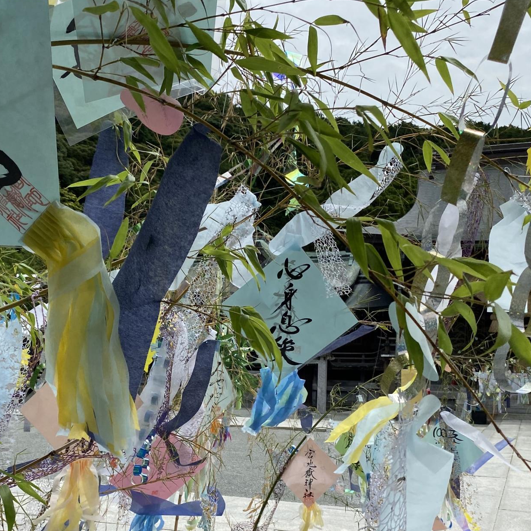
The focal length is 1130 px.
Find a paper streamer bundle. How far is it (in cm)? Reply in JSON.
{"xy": [83, 332], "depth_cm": 78.8}
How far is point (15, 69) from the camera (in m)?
0.712
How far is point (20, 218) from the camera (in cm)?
72.8
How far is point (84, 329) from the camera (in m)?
0.787
